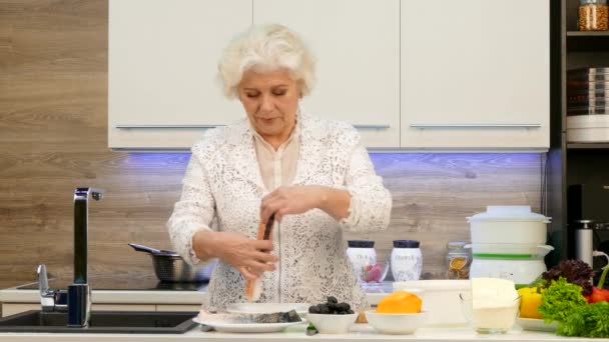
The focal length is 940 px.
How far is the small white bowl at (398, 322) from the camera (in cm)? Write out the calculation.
Edge pixels: (365, 318), (424, 320)
Real span ≈ 12.2 cm
Apparent span = √((424 - 365)² + (320 - 318)²) = 59 px
Depth = focal length · real span / apparent span = 940 · 12.2 / 59 = 194.4 cm
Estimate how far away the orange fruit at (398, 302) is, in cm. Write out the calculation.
Edge pixels: (377, 305), (422, 305)
Real span ≈ 9.5 cm
Apparent span = 422 - 377 = 45 px
Depth = focal length · real span / apparent span = 940 · 9.5 / 45 = 198.4 cm
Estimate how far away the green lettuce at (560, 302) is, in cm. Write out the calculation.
Edge pixels: (540, 312), (580, 286)
Real span ≈ 10.0 cm
Apparent span = √((580 - 540)² + (312 - 286)²) = 48 px
Depth = focal length · real span / apparent span = 940 · 10.0 / 48 = 195.8 cm
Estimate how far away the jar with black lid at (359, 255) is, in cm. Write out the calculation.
Edge pixels: (358, 240), (358, 274)
Real span ≈ 13.4 cm
Apparent span = 274 - 240 = 34 px
Depth = focal length · real span / apparent span = 940 · 13.4 / 34 = 370.5 cm
